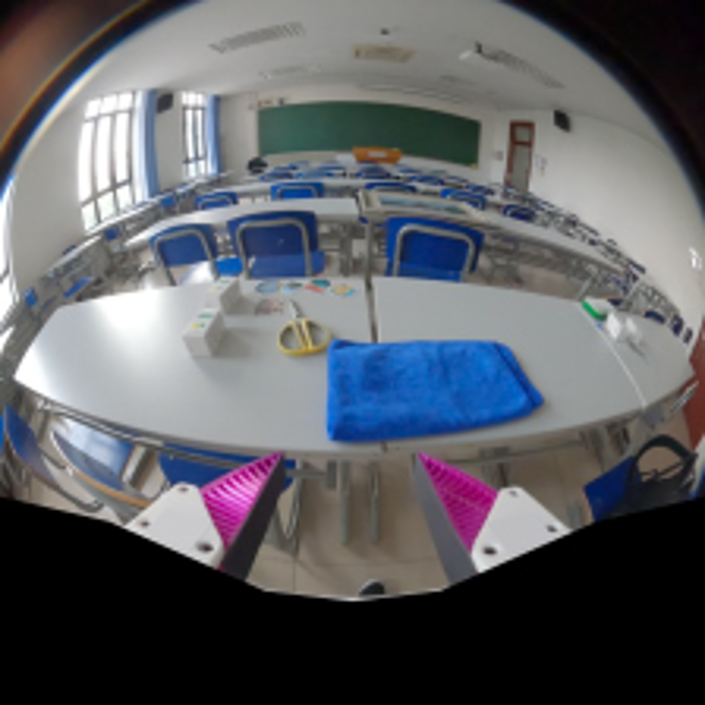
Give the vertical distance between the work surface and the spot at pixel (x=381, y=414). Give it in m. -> It's 0.023 m up.
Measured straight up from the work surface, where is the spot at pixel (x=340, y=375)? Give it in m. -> Its height is 0.024 m.
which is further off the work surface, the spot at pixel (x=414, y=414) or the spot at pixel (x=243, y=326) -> It's the spot at pixel (x=414, y=414).
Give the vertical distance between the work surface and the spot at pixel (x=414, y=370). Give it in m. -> It's 0.018 m up.
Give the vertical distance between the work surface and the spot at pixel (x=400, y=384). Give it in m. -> It's 0.018 m up.
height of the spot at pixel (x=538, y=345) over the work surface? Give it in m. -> It's 0.000 m up.
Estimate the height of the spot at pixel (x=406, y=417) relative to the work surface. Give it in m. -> It's 0.022 m up.
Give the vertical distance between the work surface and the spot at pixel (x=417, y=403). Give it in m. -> Its height is 0.020 m.
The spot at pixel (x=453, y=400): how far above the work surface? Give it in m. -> Its height is 0.018 m.
